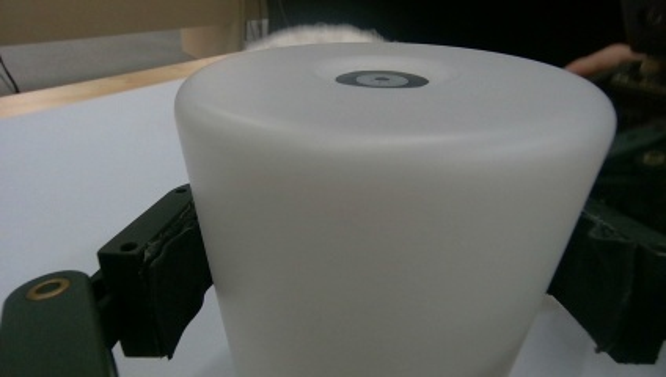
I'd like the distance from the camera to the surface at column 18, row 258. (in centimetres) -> 19.4 centimetres from the camera.
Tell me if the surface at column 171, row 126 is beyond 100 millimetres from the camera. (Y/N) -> Y
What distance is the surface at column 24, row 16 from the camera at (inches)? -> The surface at column 24, row 16 sits about 44.6 inches away.
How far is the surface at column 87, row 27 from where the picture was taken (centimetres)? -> The surface at column 87, row 27 sits about 127.9 centimetres away.
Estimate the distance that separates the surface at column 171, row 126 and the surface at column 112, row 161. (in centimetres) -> Roughly 6.7 centimetres.
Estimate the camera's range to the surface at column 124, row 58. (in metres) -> I'd estimate 1.839 metres.
